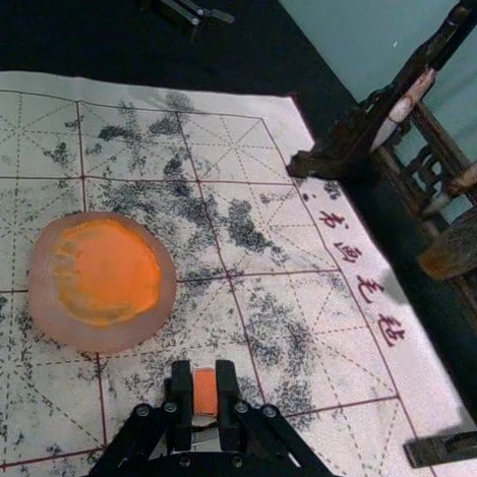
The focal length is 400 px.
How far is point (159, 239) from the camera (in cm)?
30.5
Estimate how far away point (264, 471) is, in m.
0.104
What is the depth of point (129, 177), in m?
0.335
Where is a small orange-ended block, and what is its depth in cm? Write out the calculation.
Position in the image: (204, 389)
Edge pixels: (204, 368), (206, 414)
Apparent size = sqrt((206 - 204)^2 + (414 - 368)^2) = 46 px
True size: about 1.7 cm
Depth = focal length * true size / apparent size = 400 * 1.7 / 46 = 14.8 cm
